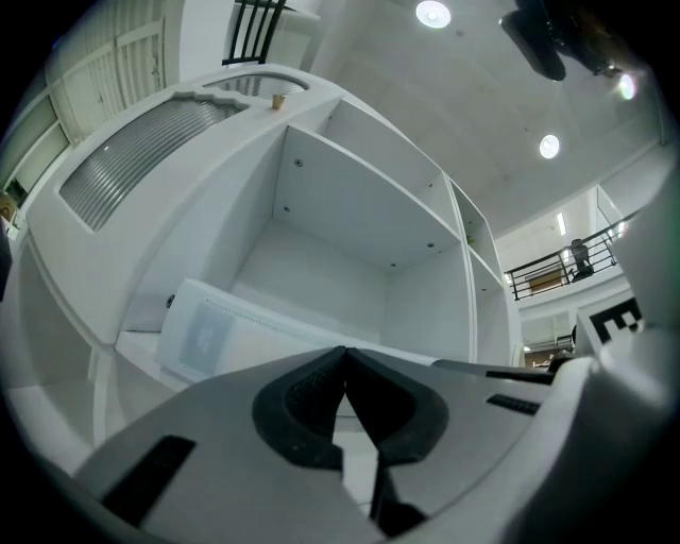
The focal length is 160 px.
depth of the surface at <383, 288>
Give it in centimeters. ~47 cm
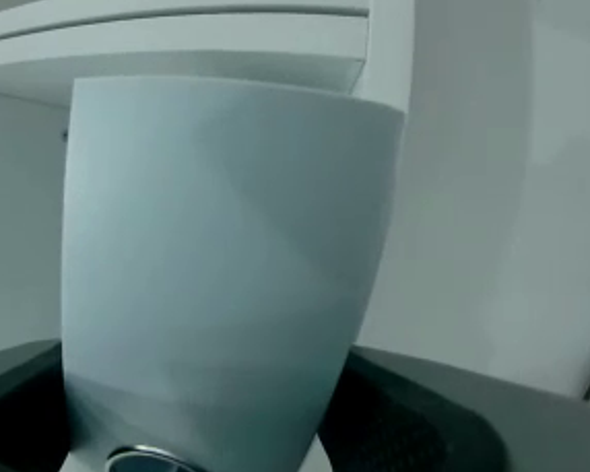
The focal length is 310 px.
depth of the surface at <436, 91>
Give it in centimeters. ~31 cm
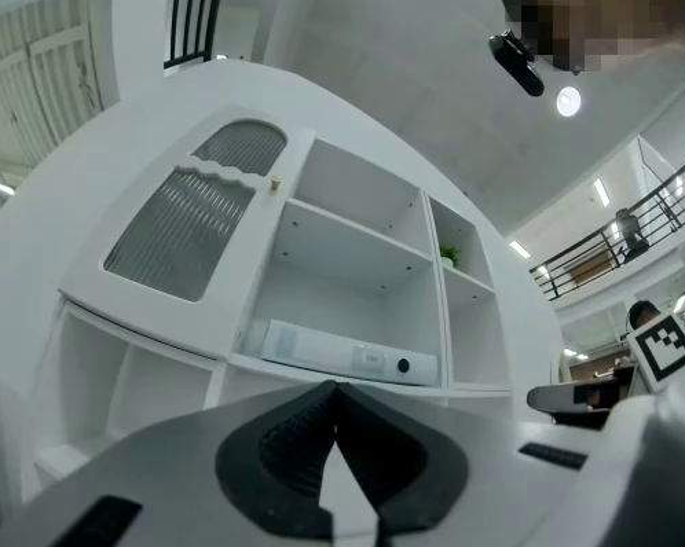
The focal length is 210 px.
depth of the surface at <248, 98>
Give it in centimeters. ~104 cm
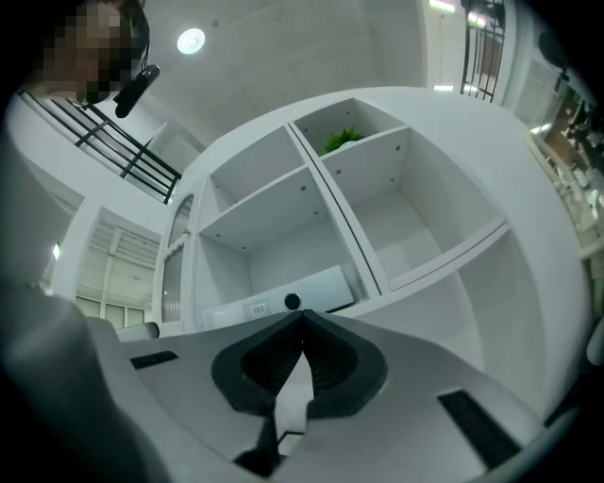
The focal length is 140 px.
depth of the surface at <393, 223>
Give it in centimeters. ~42 cm
